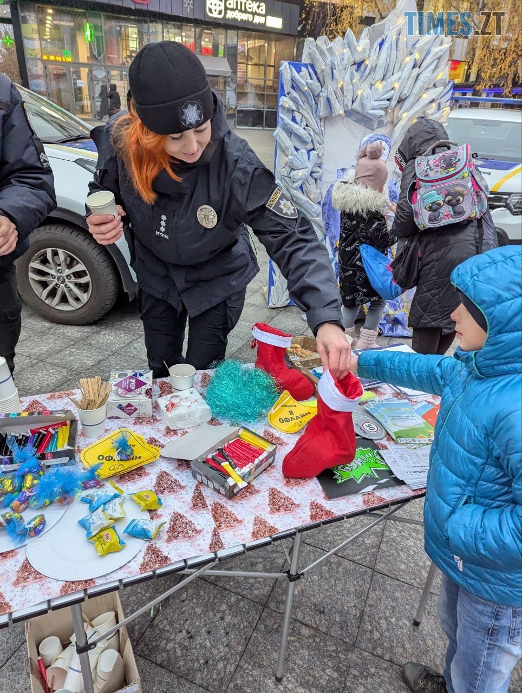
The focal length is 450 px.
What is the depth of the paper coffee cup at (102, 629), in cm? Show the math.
Endpoints: (103, 613), (103, 650)
Actual size ≈ 13.1 cm
Apparent size = 650 − 613 = 37 px
Distance = focal length × actual size / apparent size = 450 × 13.1 / 37 = 159.3 cm
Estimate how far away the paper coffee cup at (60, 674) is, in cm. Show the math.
Endpoints: (59, 656), (57, 690)
Actual size ≈ 11.1 cm
Apparent size = √((59 − 57)² + (690 − 656)²) = 34 px
Distance = focal length × actual size / apparent size = 450 × 11.1 / 34 = 146.9 cm
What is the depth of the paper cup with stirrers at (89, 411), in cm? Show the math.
Endpoints: (97, 376), (87, 437)
Actual size ≈ 22.2 cm
Apparent size = √((97 − 87)² + (437 − 376)²) = 62 px
Distance = focal length × actual size / apparent size = 450 × 22.2 / 62 = 161.1 cm
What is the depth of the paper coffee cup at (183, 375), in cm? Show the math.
Endpoints: (181, 363), (181, 391)
Actual size ≈ 11.3 cm
Apparent size = 391 − 363 = 28 px
Distance = focal length × actual size / apparent size = 450 × 11.3 / 28 = 181.6 cm
